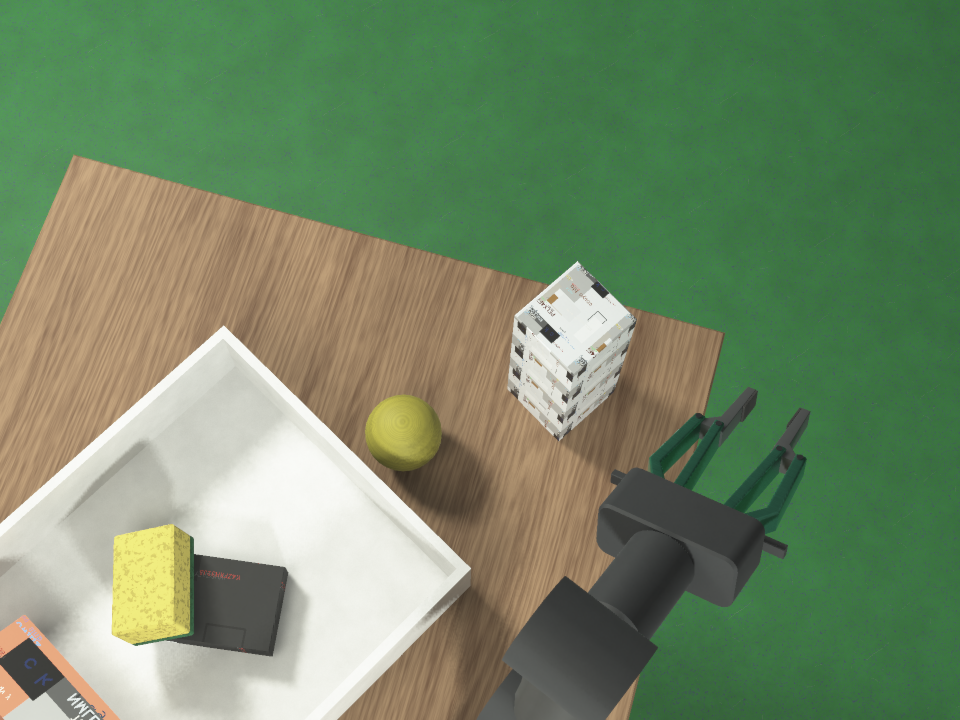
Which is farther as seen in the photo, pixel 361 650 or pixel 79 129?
pixel 79 129

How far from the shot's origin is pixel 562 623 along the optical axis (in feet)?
2.246

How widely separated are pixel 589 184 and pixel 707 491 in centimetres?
48.1

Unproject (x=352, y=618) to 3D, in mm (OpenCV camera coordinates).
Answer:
(-109, 221, 1234)

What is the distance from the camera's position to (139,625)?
116.4cm

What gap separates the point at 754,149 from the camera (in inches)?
83.56

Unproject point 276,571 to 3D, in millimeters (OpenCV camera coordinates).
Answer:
(-172, 179, 1221)

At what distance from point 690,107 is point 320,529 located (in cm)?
112.3

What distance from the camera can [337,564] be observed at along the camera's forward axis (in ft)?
4.098

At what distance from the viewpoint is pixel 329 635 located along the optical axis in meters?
1.229

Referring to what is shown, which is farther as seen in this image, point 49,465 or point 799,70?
point 799,70

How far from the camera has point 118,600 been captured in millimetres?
1180

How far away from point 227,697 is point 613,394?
42.8 centimetres

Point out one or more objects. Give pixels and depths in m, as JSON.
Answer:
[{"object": "ball", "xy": [403, 433], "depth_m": 1.224}, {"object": "box", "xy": [568, 350], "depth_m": 1.125}]

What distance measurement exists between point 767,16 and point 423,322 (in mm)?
1112

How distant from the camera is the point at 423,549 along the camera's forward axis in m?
1.241

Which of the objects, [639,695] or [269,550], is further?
[639,695]

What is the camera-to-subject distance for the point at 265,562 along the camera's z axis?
124.9cm
